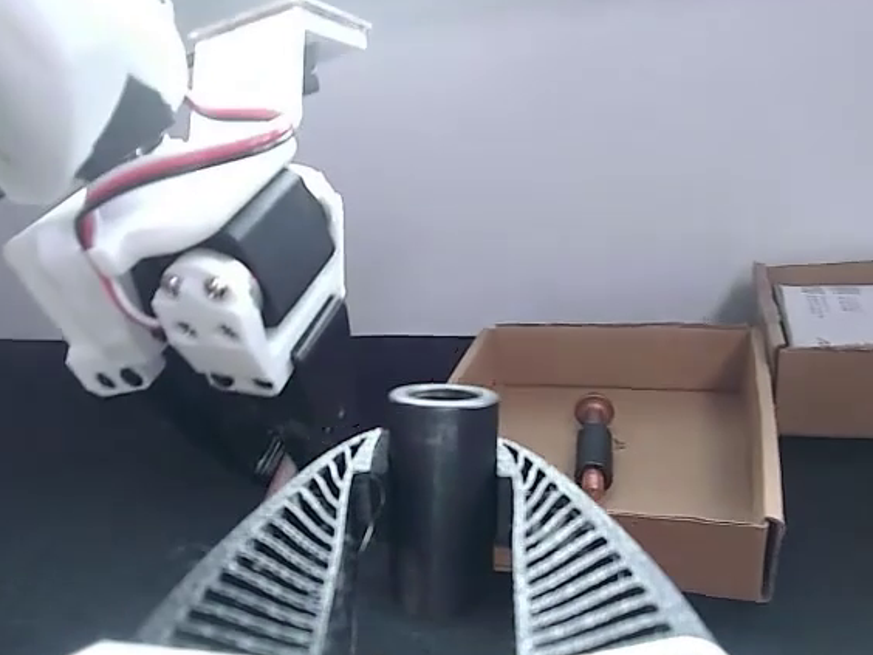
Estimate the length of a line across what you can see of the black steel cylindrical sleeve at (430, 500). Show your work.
Real size ≈ 1.9 cm
Edge pixels: (387, 500), (496, 500)
Apparent size = 496 − 387 = 109 px
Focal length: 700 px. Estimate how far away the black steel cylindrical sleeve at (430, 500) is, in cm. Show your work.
Distance = focal length × real size ÷ apparent size = 700 × 1.9 ÷ 109 = 12.2 cm
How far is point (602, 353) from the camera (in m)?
0.418
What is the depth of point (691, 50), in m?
0.398
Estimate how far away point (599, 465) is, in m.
0.341
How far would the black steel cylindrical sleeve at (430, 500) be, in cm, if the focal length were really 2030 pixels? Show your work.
Distance = focal length × real size ÷ apparent size = 2030 × 1.9 ÷ 109 = 35.4 cm
